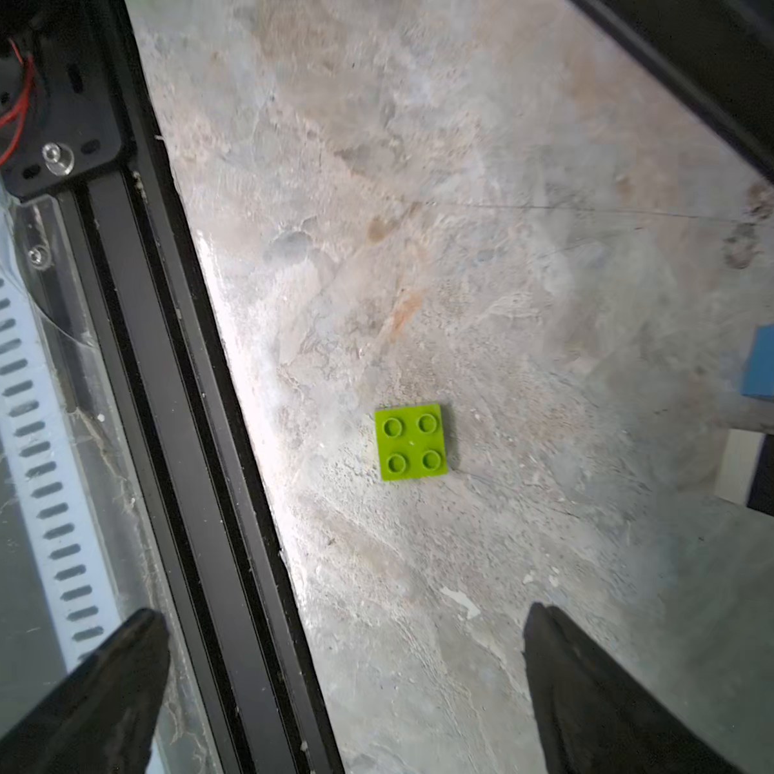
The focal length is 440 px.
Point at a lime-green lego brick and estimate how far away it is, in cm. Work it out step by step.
Pixel: (406, 428)
Endpoints: (377, 446), (444, 438)
Span in pixels = sqrt((444 - 377)^2 + (446 - 438)^2) = 67 px
Actual span ≈ 3.3 cm
Distance from the camera = focal length * actual span / span in pixels = 440 * 3.3 / 67 = 21.7 cm
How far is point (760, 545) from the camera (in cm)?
22.1
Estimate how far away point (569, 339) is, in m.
0.224
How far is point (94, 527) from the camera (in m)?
0.240
